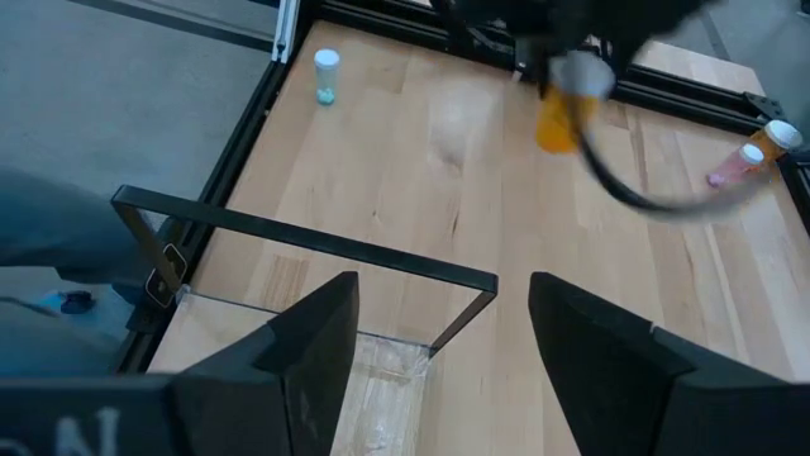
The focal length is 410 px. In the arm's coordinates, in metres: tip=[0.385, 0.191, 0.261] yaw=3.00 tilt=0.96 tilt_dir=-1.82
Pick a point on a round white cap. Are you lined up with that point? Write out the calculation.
Round white cap: pixel (327, 57)
Going straight down, the gripper lands at: (370, 423)
Error right in the picture: about -0.070 m
Error up in the picture: about 0.362 m
Picture right, in the arm's axes = (cos(yaw), sin(yaw)) = (cos(3.00), sin(3.00)) = (-0.990, 0.141)
Picture up, in the arm's axes = (-sin(yaw), cos(yaw)) = (-0.141, -0.990)
Move = error right * picture right + error up * picture up = -0.070 * (-0.990, 0.141) + 0.362 * (-0.141, -0.990) = (0.018, -0.368) m
New position = tip + move = (0.385, 0.191) + (0.018, -0.368) = (0.403, -0.177) m
Distance to move = sqrt(0.018^2 + (-0.368)^2) = 0.368 m
Lined up (within 0.02 m)? 0.368 >= 0.02, so no
